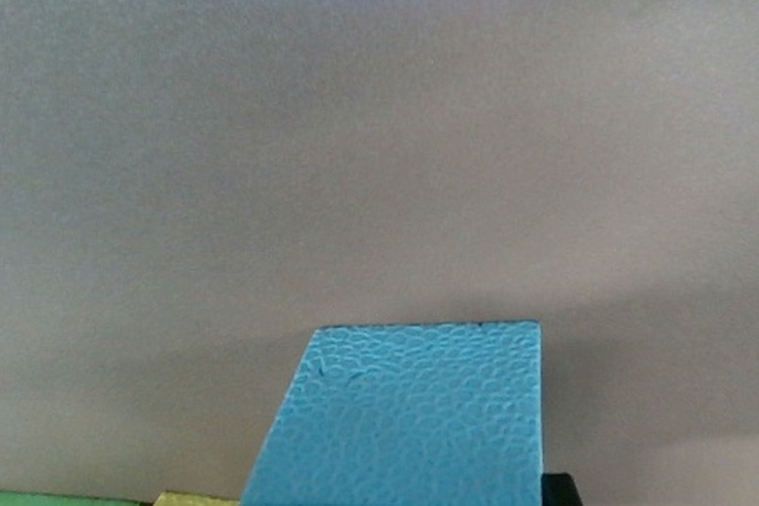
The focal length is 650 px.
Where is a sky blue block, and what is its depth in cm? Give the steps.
Position in the image: (393, 493)
Endpoints: (244, 494), (539, 491)
Apparent span = √((539 − 244)² + (494 − 491)²) = 295 px
True span ≈ 5.8 cm
Depth = focal length × true span / apparent span = 650 × 5.8 / 295 = 12.8 cm
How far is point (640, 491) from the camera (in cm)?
19.2
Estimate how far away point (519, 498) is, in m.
0.125
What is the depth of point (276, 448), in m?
0.136
